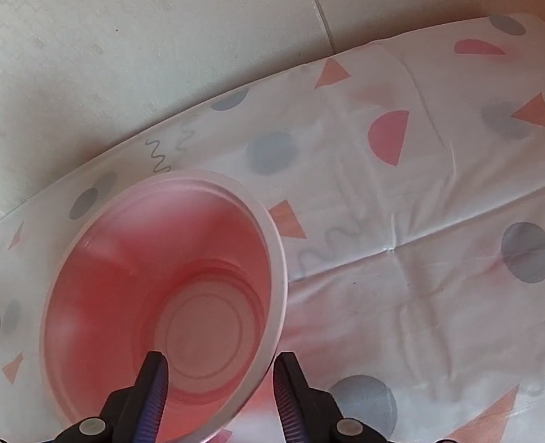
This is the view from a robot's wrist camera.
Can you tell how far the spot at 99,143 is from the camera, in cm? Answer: ~29.3 cm
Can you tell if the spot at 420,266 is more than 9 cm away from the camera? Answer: yes
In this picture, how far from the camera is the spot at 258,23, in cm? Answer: ~24.7 cm
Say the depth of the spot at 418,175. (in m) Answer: ~0.160 m
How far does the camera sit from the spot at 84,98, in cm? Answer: ~25.1 cm
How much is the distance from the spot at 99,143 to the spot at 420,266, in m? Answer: ~0.287 m
